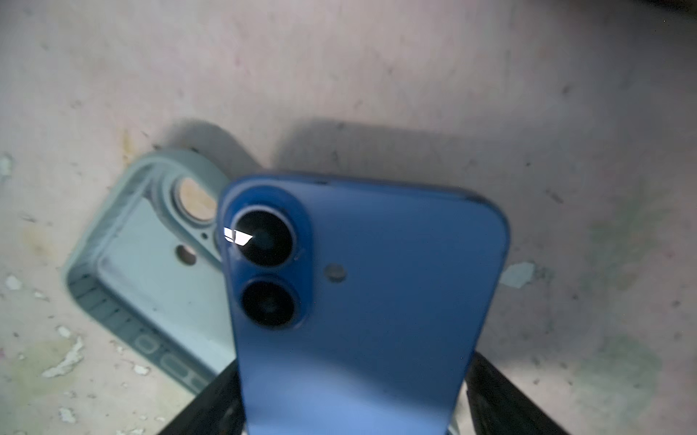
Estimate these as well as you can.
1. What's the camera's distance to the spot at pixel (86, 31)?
6.7 cm.
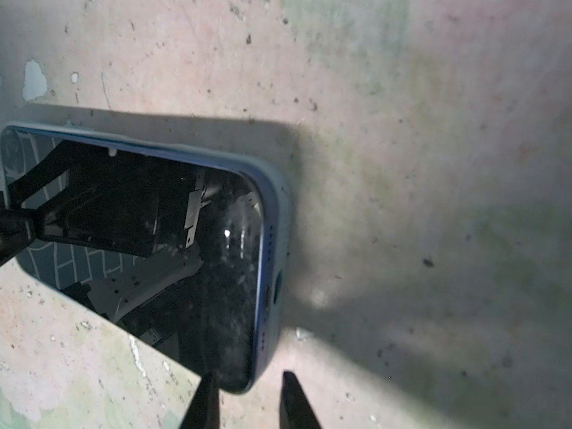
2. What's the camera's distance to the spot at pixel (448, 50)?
8.6 cm.
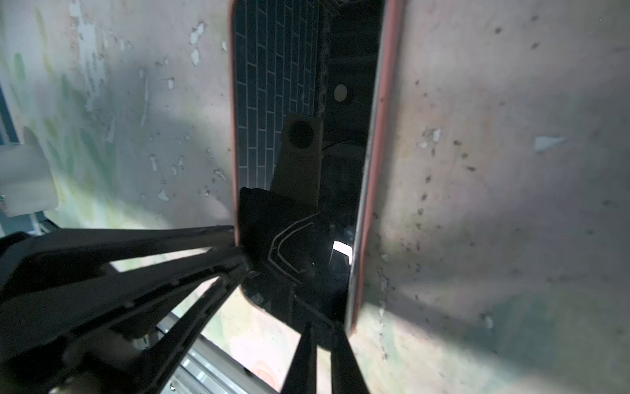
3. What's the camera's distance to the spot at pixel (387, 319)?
10.8 cm.
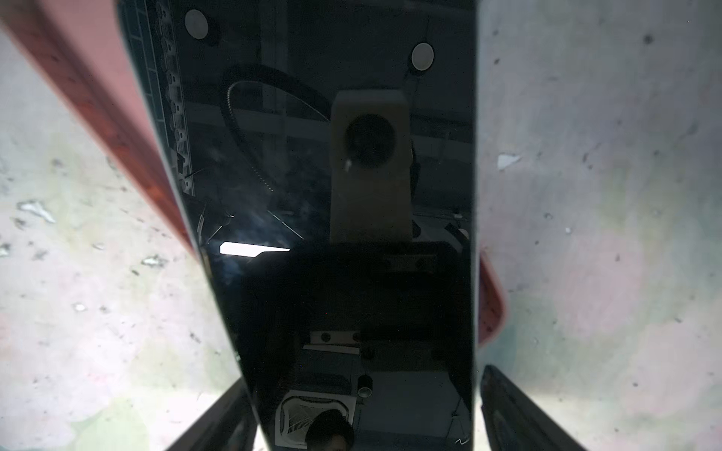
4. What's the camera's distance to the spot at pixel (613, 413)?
10.7 cm.
